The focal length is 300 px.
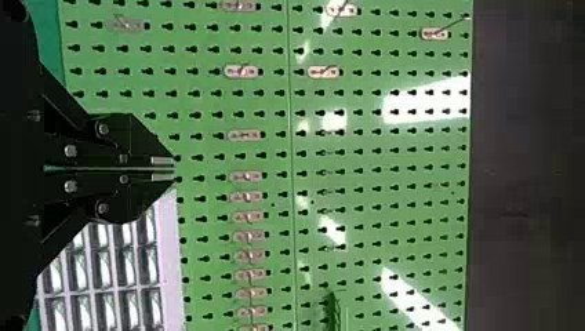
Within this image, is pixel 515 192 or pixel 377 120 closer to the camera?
pixel 377 120

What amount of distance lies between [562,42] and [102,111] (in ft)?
4.183

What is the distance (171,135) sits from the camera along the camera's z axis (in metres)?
0.711

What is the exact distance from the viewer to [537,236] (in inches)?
37.58

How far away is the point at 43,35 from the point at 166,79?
9.43 inches

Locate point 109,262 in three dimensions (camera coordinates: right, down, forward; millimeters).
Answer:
(-334, 175, 543)

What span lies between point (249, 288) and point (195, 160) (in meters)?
0.347

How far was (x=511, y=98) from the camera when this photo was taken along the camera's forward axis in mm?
883

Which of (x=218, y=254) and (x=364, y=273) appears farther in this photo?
(x=364, y=273)

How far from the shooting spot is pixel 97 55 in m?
0.646

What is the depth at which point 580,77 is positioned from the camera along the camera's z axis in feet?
2.977

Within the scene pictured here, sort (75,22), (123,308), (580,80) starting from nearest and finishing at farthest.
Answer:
1. (123,308)
2. (75,22)
3. (580,80)

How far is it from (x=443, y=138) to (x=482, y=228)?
13.69 inches

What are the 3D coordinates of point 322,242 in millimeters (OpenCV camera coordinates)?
(79, 192, 768)

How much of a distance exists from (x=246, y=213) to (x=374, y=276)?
387mm

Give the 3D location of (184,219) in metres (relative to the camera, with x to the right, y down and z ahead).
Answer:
(-0.260, 0.127, 0.721)

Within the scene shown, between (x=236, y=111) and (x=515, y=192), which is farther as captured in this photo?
(x=515, y=192)

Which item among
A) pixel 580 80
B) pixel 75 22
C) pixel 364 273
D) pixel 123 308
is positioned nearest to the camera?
pixel 123 308

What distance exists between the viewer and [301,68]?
71.9cm

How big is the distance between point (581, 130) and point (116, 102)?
1333 millimetres

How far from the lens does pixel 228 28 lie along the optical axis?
2.249 ft

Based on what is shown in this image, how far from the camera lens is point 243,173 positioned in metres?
0.720

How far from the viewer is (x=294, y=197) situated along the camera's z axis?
746 mm
